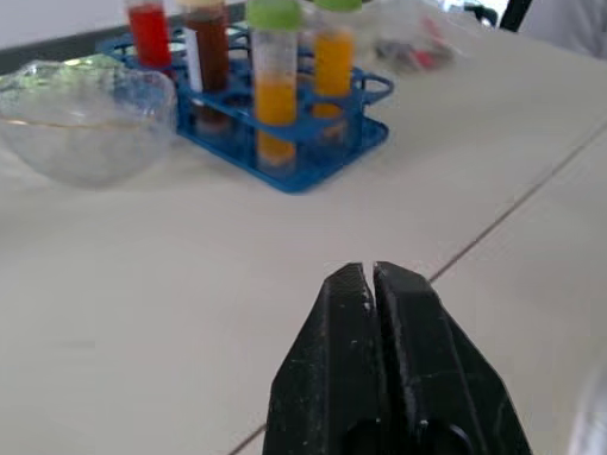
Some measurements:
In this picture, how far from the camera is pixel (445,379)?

about 61 mm

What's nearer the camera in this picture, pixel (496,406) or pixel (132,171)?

pixel (496,406)

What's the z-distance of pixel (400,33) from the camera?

about 525 mm

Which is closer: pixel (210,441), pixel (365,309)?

pixel (365,309)

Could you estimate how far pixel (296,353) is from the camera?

about 71 mm

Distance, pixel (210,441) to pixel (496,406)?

about 165 mm

